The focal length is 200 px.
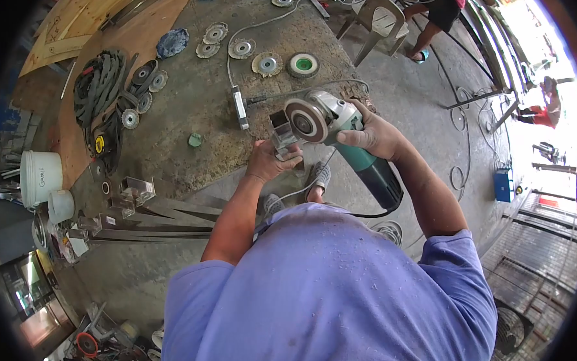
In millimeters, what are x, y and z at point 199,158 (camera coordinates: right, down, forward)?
(-268, -67, 559)

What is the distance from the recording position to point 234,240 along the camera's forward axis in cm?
34.8

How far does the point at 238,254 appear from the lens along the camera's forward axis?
333mm

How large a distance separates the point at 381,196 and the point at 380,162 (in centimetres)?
6.5

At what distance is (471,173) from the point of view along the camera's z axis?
1395 millimetres

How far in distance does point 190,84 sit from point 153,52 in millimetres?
269

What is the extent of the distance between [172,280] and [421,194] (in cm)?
45.9

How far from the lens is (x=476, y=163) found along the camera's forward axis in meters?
1.370

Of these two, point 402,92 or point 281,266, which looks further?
point 402,92

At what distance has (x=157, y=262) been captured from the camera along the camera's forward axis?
1309mm

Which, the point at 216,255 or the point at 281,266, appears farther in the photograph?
the point at 216,255

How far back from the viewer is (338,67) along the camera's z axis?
0.541m

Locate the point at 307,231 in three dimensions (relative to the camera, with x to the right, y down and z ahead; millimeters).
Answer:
(32, 87, 329)

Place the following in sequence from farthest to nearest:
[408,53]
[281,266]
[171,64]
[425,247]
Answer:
[408,53], [171,64], [425,247], [281,266]

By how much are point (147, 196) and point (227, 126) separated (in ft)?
0.989

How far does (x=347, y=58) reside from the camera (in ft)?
1.776

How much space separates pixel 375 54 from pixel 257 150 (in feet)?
4.967

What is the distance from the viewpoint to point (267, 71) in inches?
20.87

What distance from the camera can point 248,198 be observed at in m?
0.431

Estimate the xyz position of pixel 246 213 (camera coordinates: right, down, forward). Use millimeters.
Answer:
(-88, 68, 408)

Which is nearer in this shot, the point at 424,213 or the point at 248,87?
the point at 424,213

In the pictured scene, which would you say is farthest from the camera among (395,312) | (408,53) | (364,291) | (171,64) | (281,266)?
(408,53)

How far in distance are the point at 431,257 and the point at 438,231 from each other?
0.175 feet
